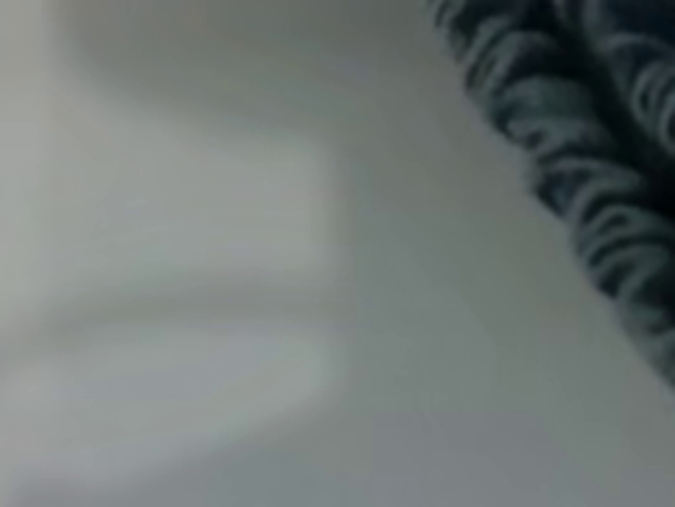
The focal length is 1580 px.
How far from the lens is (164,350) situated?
10.62 inches

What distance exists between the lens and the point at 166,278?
0.886ft

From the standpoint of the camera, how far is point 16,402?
271 millimetres

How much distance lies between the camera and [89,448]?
0.270 m

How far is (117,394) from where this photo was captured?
270 millimetres

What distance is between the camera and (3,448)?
0.270 m

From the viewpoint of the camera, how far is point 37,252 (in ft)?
0.890
